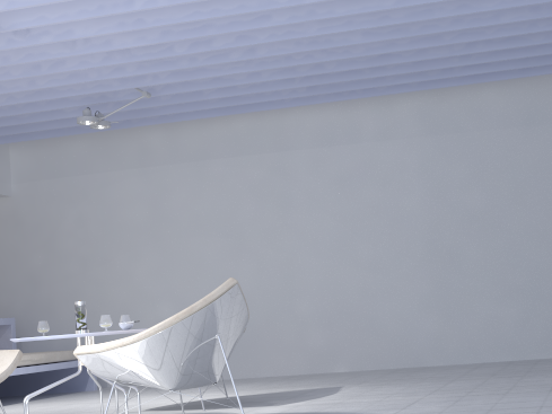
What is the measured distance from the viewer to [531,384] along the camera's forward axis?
6.13 m

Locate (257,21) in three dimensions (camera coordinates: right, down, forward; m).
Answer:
(-0.11, -1.22, 6.70)

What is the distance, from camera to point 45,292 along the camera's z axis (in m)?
10.3

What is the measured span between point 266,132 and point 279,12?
3115 mm

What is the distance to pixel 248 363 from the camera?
9.57m

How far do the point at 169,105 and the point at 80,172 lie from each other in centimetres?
162

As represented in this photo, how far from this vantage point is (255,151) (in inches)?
384

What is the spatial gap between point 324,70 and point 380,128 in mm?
1524

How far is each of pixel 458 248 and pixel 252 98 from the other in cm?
230

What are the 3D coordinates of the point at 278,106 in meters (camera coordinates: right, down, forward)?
(0.03, -0.92, 9.23)

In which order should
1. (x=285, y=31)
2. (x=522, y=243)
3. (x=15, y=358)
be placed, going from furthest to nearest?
1. (x=522, y=243)
2. (x=285, y=31)
3. (x=15, y=358)

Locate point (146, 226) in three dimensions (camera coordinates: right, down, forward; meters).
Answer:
(-1.27, 0.19, 10.04)

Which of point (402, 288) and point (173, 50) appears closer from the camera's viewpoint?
point (173, 50)

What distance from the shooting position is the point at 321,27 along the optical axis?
6932mm

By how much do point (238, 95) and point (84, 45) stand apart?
1.82 m

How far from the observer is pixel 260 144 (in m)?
9.73

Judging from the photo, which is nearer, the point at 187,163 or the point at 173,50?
the point at 173,50

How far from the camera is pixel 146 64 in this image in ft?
25.3

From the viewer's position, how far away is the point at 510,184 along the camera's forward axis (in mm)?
8929

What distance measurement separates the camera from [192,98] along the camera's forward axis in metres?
8.73

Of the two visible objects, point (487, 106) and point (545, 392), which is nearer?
point (545, 392)

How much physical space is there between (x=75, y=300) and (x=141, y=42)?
13.1 ft

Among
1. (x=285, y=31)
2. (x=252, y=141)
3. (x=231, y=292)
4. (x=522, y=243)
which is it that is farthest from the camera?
(x=252, y=141)
